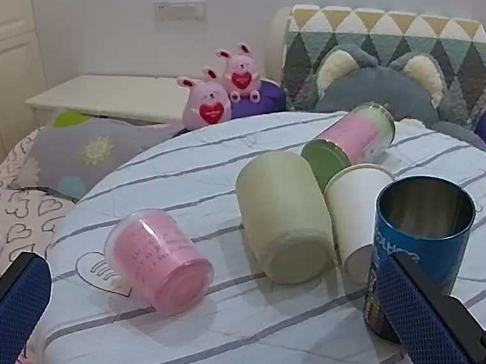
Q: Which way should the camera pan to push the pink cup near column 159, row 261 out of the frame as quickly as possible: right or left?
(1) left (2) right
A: 2
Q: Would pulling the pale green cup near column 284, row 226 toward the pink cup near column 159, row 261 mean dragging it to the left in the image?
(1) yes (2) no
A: 1
